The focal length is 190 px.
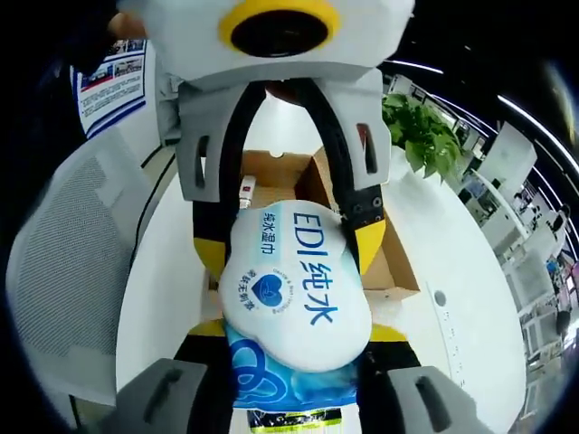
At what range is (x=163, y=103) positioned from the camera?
1463 mm

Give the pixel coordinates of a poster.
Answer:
[108, 85]

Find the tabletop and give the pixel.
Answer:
[470,334]

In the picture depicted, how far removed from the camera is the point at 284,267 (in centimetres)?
9.3

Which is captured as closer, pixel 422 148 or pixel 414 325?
pixel 414 325

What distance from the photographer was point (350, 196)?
0.306 feet

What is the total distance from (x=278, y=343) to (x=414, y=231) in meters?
0.483

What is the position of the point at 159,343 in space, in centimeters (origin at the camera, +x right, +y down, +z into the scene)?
(-18.8, 14.9, 17.6)

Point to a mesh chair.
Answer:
(73, 262)

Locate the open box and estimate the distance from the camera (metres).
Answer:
(397, 272), 0.308 metres

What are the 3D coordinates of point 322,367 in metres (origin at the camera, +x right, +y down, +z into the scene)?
(0.010, 0.056, 0.065)

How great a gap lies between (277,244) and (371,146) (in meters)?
0.070

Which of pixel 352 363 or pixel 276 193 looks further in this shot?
pixel 276 193

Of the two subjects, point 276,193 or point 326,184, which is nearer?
point 326,184

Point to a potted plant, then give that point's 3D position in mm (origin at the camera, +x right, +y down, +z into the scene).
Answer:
(421, 136), at (358, -280, 417)

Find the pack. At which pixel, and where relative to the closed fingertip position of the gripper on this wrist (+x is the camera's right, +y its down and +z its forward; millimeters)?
(295, 288), offset (-12, -30, -42)

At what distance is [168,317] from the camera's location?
20.4 cm

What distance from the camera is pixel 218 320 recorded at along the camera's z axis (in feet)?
0.291

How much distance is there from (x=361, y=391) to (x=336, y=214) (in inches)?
4.26

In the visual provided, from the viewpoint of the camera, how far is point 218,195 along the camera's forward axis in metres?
0.088

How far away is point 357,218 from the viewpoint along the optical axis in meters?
0.099

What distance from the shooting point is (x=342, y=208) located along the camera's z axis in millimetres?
99

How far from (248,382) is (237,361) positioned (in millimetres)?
11
